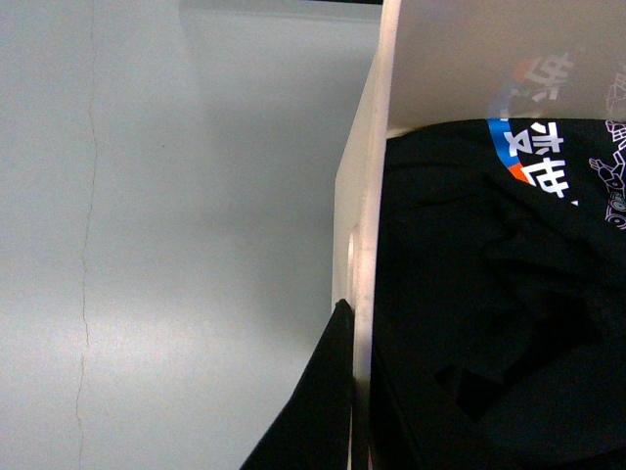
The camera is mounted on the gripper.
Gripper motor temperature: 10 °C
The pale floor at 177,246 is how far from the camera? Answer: Approximately 33.6 cm.
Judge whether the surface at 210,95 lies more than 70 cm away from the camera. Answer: No.
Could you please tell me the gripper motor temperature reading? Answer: 10 °C
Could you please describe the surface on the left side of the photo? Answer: Pale grey, with thin cracks
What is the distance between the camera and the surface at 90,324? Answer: Approximately 32.6 cm.
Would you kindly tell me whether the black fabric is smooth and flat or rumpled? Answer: The black fabric is rumpled, with visible folds.
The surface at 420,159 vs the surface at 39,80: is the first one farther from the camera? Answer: No.
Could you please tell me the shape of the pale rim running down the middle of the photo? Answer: A long, narrow strip
